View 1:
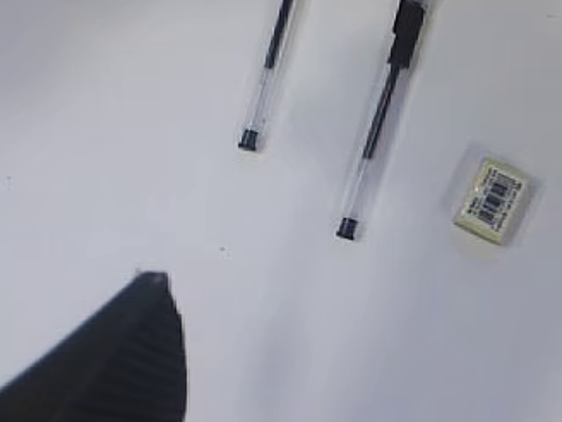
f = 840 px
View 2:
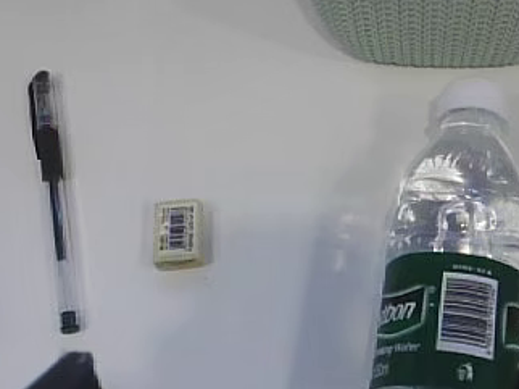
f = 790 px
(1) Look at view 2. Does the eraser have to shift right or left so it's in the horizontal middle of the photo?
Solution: Right.
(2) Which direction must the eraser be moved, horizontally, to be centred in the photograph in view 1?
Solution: Left.
